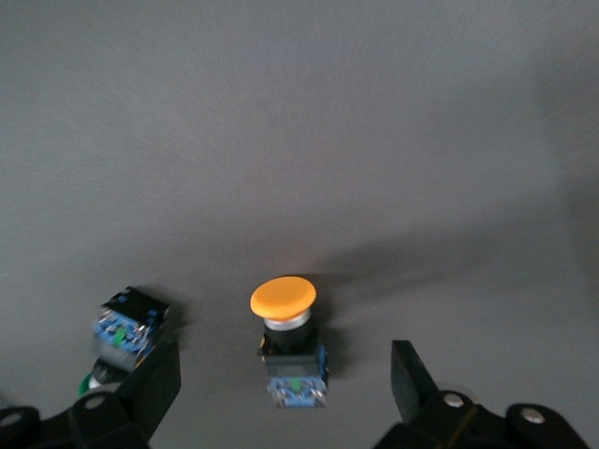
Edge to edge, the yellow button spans 4 centimetres.
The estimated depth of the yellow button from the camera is 21 centimetres.
